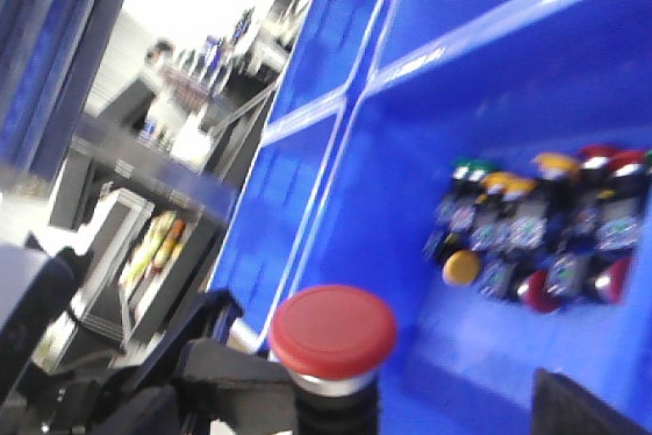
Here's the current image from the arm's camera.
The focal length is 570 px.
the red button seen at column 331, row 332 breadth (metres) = 0.035
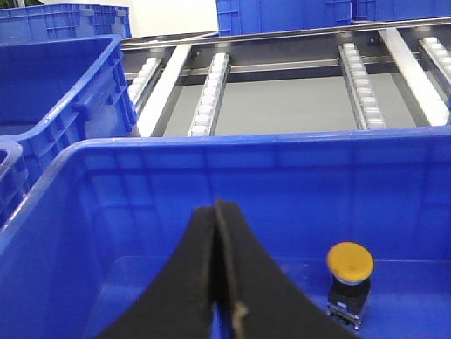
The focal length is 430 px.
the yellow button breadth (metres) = 0.038
